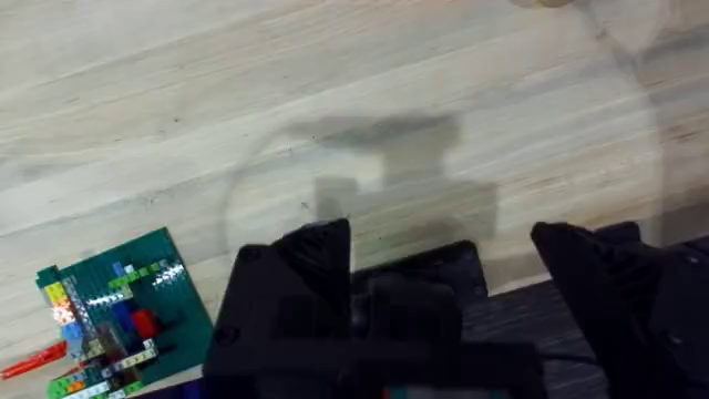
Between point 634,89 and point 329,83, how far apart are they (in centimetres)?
31.6

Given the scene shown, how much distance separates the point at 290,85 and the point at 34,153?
0.29 meters

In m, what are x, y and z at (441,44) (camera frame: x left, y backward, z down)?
(-0.092, -0.412, -0.162)

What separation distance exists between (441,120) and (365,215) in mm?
130

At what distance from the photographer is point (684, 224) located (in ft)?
1.44

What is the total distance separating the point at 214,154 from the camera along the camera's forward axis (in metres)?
0.43

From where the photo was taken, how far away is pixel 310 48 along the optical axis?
0.41m

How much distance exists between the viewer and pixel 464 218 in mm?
441

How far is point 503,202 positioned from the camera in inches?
17.23

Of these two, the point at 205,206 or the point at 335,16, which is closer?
the point at 335,16

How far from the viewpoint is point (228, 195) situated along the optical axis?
1.439 feet

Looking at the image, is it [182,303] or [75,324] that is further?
[182,303]

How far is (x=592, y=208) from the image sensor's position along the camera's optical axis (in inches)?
17.24

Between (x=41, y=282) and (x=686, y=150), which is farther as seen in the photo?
(x=686, y=150)

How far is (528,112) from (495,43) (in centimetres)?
7.9

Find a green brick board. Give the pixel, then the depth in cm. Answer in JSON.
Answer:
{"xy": [116, 310], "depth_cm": 42.9}

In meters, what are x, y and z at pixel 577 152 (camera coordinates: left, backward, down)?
(-0.241, -0.428, -0.054)

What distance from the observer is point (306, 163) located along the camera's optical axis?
0.43 metres
